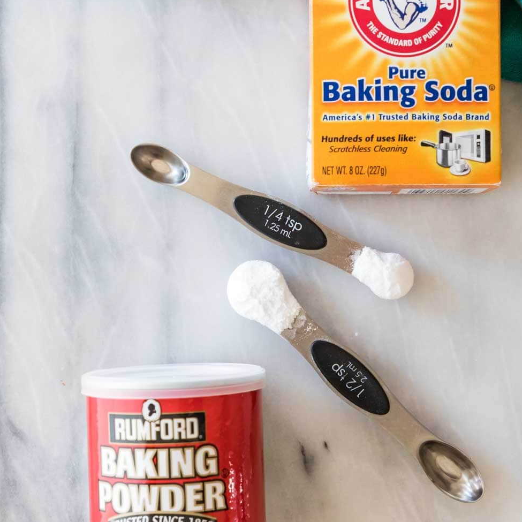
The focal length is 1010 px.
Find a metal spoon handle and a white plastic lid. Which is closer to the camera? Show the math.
Metal spoon handle: pixel (272, 219), depth: about 42.7 cm
White plastic lid: pixel (173, 379), depth: about 37.2 cm
Compare the depths: 37.2 < 42.7
Answer: white plastic lid
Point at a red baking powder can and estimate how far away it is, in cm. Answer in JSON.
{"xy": [176, 508], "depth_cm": 37.1}
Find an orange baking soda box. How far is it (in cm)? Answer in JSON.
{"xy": [404, 63], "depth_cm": 41.5}
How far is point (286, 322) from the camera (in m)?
0.429
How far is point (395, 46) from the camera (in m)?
0.414
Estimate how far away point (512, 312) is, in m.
0.445
